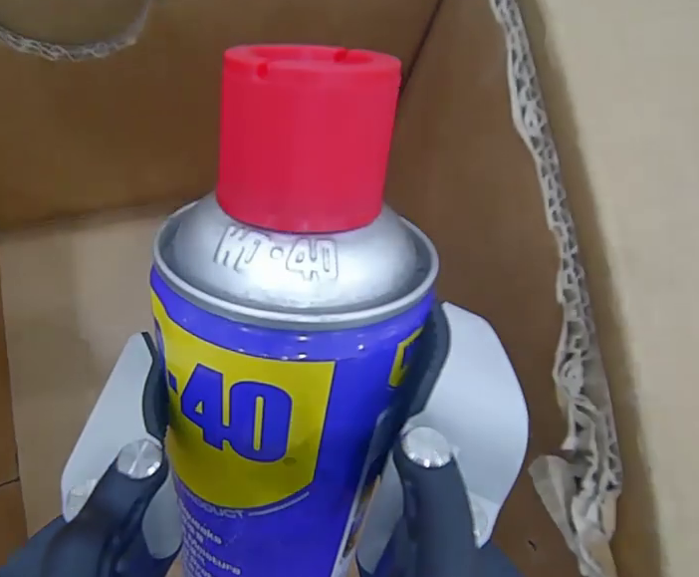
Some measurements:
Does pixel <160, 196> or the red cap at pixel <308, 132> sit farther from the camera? Probably pixel <160, 196>.
